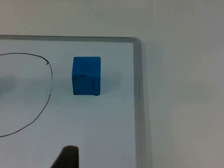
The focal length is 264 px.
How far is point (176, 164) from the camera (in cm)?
39.4
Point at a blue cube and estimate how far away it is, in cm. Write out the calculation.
Location: (86, 76)
Opposite edges: (86, 56), (86, 95)
Size in pixels = 95 − 56 = 39 px
True size ≈ 6.9 cm
Depth = focal length × true size ÷ size in pixels = 264 × 6.9 ÷ 39 = 46.7 cm
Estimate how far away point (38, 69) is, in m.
0.535
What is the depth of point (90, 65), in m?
0.462
